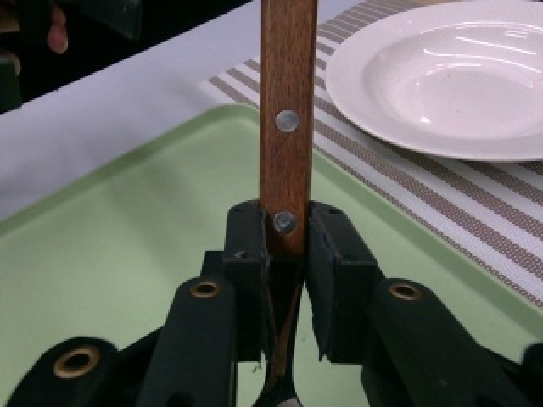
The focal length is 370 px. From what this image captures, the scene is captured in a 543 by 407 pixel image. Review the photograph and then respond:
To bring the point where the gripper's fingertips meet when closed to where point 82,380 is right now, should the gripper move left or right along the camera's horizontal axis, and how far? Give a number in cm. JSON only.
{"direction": "left", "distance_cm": 2.8}

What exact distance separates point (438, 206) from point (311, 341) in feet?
0.385

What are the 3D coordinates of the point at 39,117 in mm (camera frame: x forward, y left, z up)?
(399, 263, 97)

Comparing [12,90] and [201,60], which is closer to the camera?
[12,90]

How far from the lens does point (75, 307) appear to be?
8.86 inches

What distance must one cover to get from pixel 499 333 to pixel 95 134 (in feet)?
1.176

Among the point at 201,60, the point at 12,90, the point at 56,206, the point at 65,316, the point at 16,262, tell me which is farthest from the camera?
the point at 201,60

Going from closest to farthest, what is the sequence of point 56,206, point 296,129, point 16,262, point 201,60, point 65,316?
point 296,129 → point 65,316 → point 16,262 → point 56,206 → point 201,60

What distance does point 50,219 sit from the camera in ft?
0.924

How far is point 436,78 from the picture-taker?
0.317m

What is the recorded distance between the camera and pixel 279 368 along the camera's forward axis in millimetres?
90

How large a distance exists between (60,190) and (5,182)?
3.63 inches

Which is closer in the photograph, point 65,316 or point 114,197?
point 65,316

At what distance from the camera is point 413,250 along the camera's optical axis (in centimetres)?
21.5

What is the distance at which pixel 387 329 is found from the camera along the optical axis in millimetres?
62

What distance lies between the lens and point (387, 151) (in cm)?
27.5

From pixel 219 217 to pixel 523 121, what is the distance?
0.221m

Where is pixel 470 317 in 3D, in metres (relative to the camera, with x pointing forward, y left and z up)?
(0.187, -0.097, -0.056)

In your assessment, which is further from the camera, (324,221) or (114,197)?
(114,197)

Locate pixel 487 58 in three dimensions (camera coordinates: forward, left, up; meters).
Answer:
(0.318, -0.180, 0.121)

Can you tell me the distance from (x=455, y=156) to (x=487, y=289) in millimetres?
74

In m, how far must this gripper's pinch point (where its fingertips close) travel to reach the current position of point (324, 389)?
0.105

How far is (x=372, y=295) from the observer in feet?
0.229

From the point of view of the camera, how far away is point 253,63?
1.304ft

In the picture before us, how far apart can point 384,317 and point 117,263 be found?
21.9 cm

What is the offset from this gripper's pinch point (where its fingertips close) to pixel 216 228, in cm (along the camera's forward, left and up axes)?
(13.7, 3.9, -1.0)

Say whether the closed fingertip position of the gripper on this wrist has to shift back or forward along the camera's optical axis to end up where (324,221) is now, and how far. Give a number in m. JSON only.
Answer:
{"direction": "back", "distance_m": 0.025}
